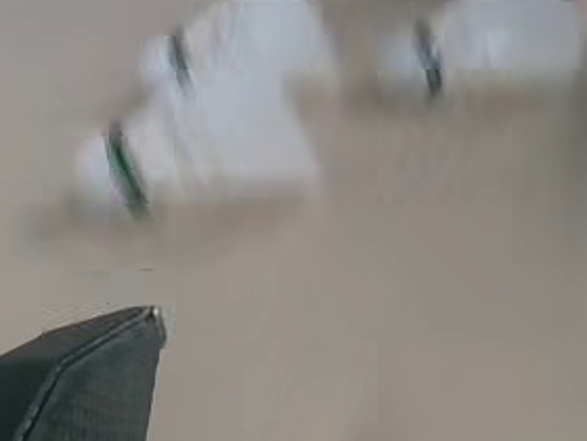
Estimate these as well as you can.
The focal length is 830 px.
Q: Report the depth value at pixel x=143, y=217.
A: 27 centimetres
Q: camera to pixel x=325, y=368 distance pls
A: 20 centimetres
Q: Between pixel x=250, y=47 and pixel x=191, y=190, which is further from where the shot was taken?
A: Pixel x=250, y=47
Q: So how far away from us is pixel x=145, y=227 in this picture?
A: 26 centimetres
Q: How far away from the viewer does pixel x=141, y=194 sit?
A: 27 centimetres
